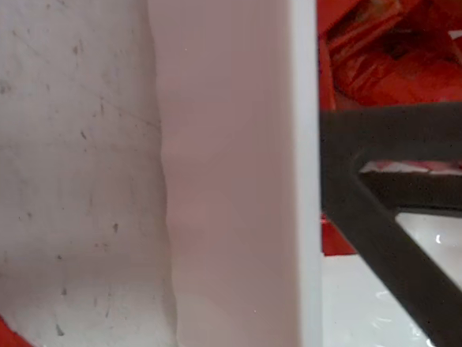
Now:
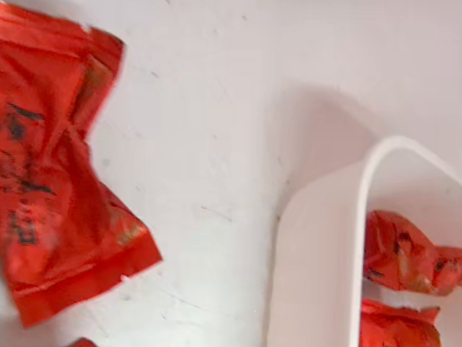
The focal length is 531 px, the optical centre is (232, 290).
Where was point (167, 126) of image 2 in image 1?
out of view
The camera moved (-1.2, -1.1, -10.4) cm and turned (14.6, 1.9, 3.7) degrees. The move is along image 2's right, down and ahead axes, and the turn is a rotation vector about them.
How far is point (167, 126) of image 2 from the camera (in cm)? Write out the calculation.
Same point in image 1: out of view, so can't triangulate
Depth by eye ≈ 24.5 cm
